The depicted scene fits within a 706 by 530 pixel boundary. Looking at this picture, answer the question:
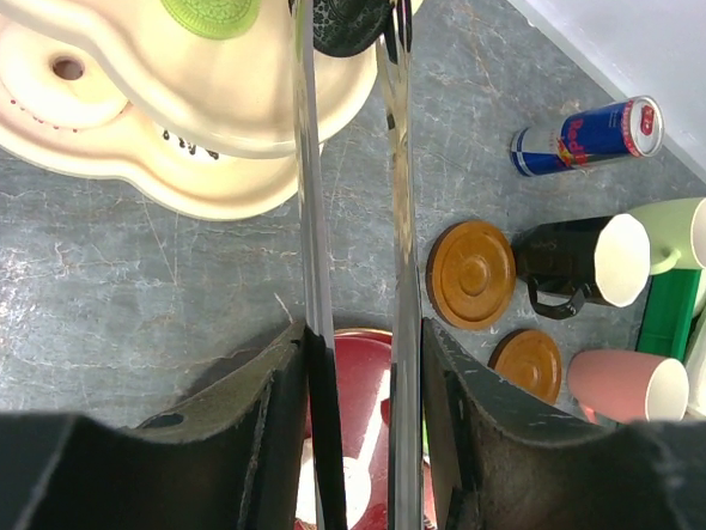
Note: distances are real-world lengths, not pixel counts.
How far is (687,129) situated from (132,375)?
0.748 m

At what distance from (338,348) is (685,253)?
39.5 cm

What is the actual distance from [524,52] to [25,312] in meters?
0.512

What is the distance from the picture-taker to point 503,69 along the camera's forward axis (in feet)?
1.595

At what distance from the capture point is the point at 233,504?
62 mm

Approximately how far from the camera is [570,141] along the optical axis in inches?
16.79

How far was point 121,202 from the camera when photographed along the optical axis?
32.6 centimetres

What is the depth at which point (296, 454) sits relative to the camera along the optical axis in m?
0.111

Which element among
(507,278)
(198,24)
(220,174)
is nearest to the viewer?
(198,24)

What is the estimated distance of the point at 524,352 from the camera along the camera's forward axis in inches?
19.59

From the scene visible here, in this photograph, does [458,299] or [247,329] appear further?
[458,299]

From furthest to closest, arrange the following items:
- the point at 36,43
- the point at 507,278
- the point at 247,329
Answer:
the point at 507,278 → the point at 247,329 → the point at 36,43

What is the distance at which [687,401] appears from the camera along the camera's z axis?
48.7 cm

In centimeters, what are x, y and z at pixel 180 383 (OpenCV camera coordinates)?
(-12.6, 8.7, 34.6)

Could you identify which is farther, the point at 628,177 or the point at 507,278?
the point at 628,177

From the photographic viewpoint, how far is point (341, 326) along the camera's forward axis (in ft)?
1.331

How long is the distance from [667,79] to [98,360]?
2.224ft

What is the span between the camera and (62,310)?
0.311 m

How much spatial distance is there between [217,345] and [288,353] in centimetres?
26.0

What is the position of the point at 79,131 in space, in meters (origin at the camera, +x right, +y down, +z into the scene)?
(-0.173, -0.085, 0.303)

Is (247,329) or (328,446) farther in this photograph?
(247,329)

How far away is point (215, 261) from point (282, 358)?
10.22 inches

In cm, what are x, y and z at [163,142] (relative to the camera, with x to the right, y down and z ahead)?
(-12.5, -8.1, 31.5)
